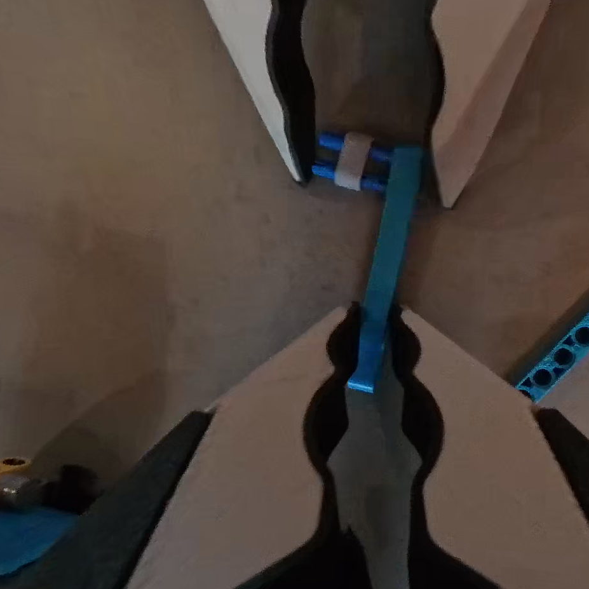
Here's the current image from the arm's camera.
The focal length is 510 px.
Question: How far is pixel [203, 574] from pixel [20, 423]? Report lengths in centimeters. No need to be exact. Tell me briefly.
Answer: approx 15 cm

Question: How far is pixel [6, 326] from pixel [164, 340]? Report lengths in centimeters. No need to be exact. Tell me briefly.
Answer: approx 6 cm

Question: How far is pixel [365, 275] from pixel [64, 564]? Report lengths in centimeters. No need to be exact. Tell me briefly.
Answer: approx 11 cm

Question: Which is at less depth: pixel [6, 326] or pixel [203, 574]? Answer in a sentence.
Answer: Pixel [203, 574] is closest.

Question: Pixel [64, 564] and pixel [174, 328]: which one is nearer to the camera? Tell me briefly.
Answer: Pixel [64, 564].

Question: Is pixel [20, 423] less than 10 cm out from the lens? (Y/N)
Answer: N.

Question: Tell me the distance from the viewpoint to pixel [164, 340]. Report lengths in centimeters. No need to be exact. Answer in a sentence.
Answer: It's roughly 18 cm from the lens.

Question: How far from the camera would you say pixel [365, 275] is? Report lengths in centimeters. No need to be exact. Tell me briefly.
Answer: 16 cm.

